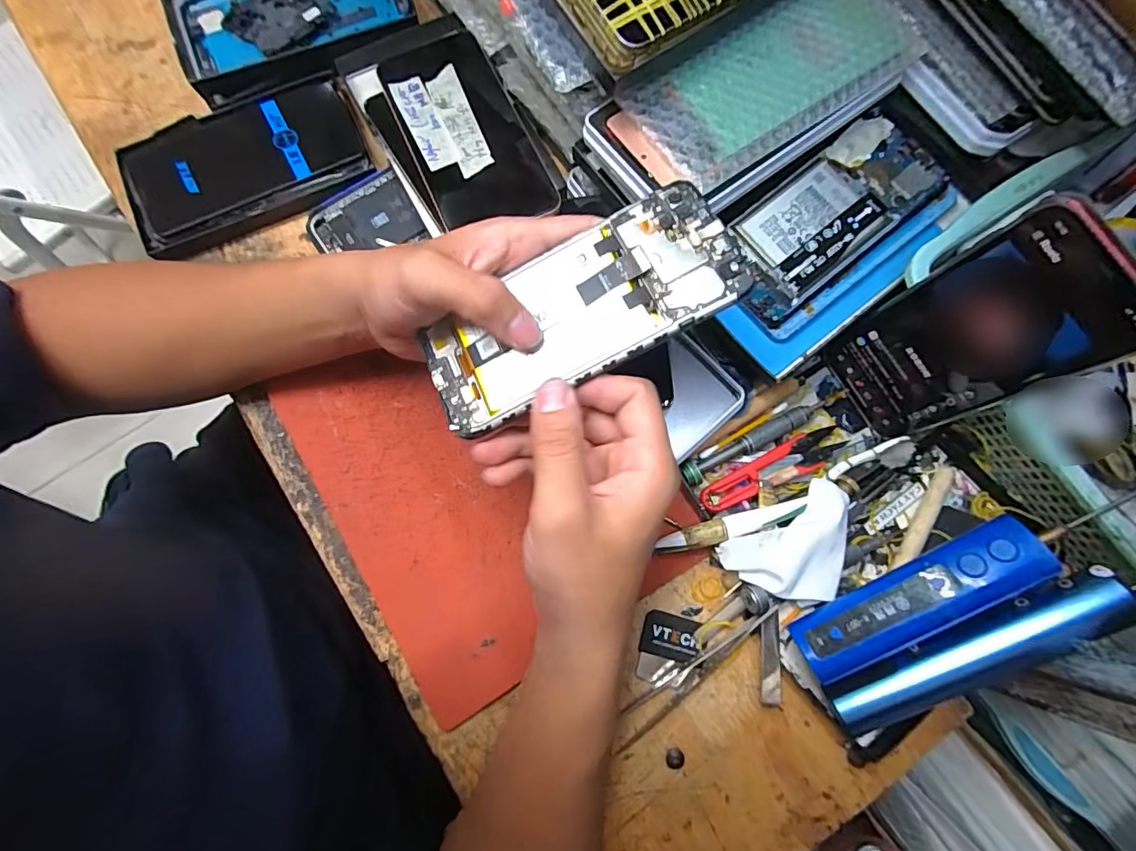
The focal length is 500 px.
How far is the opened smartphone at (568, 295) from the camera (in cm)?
24.9
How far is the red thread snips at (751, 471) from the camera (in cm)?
32.7
